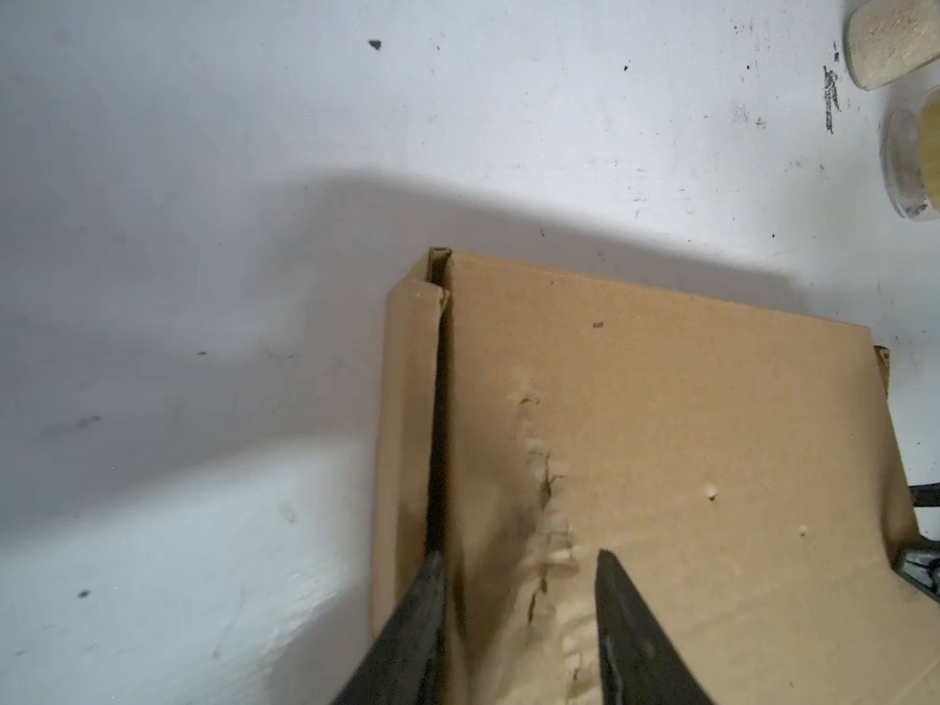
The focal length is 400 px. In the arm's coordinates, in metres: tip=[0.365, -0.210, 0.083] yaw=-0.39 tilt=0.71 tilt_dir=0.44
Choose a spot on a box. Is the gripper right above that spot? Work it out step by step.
Box: at (664, 427)
Going straight down, the gripper lands at: (495, 555)
Error right in the picture ≈ 0.069 m
Error up in the picture ≈ 0.025 m
Picture right, in the arm's axes = (cos(yaw), sin(yaw)) = (cos(-0.39), sin(-0.39)) = (0.925, -0.380)
Picture up, in the arm's axes = (-sin(yaw), cos(yaw)) = (0.380, 0.925)
Move = error right × picture right + error up × picture up = 0.069 × (0.925, -0.380) + 0.025 × (0.380, 0.925) = (0.073, -0.003) m
New position = tip + move = (0.365, -0.210) + (0.073, -0.003) = (0.438, -0.213) m
Distance to move = √(0.073² + (-0.003)²) = 0.073 m
Lined up (within 0.02 m)? 0.073 ≥ 0.02, so no
